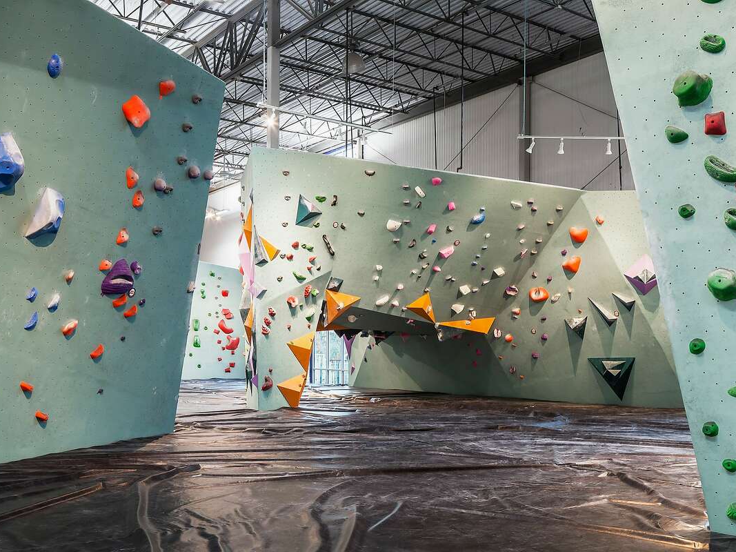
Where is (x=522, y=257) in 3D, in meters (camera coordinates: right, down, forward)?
(2.04, -0.25, 9.13)

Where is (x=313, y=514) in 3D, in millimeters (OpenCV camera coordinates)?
(-227, 993, 2875)

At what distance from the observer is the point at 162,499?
3.11 meters

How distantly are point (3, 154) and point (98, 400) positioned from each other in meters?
1.77

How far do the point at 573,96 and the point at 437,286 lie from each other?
715 cm

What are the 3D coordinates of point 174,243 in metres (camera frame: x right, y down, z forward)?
(-1.46, -0.24, 5.21)

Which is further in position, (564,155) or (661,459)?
(564,155)

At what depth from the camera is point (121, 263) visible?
4.69 m

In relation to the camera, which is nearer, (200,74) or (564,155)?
(200,74)

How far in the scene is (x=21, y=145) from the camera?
388 centimetres

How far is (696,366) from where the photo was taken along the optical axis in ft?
8.80

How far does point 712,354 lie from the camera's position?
2.64 metres

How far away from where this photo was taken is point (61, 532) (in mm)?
2556

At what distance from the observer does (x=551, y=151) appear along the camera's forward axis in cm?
1432

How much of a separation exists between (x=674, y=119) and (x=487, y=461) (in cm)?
240

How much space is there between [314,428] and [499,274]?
402 cm

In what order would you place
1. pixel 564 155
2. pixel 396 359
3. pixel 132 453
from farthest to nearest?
1. pixel 564 155
2. pixel 396 359
3. pixel 132 453

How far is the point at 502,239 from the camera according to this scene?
8.78m

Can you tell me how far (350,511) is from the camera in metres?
2.93

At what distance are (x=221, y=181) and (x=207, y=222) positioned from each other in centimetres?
170

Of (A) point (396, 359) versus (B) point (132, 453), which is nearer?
(B) point (132, 453)

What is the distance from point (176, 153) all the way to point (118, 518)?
303 centimetres

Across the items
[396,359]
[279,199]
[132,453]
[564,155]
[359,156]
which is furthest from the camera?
[359,156]
